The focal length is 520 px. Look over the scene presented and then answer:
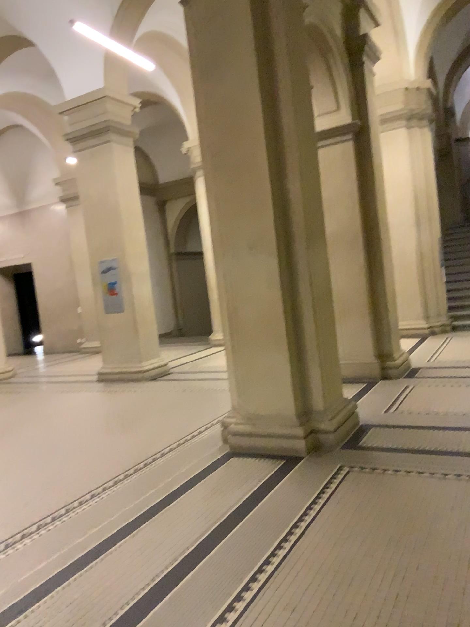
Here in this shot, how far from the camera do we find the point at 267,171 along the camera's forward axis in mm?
4234

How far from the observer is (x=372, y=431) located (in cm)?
461

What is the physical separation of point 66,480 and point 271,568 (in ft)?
7.38

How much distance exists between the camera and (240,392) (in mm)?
4547

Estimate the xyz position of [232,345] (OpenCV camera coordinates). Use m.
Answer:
(-0.01, 0.34, 4.53)

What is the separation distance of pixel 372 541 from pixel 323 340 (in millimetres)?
1943

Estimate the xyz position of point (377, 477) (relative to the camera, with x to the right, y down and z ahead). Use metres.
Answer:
(0.99, 1.18, 3.59)

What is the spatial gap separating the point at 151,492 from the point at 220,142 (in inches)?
111

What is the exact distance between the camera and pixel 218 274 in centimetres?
452

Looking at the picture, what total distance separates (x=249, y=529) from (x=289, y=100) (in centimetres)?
328

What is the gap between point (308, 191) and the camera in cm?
449

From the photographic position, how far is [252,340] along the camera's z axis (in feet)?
14.5

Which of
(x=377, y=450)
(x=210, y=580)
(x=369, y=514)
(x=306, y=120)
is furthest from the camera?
(x=306, y=120)

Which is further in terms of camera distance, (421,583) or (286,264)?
(286,264)

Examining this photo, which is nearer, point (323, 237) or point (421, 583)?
point (421, 583)

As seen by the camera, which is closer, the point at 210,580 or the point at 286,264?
the point at 210,580

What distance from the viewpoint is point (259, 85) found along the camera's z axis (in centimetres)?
423

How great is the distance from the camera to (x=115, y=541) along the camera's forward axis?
10.2 feet

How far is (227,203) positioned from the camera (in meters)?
4.39

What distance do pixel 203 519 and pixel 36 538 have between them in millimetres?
1035

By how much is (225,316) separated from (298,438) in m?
1.20

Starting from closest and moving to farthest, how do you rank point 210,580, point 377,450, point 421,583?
point 421,583, point 210,580, point 377,450

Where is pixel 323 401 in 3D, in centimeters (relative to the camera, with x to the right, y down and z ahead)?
(76, 81, 444)
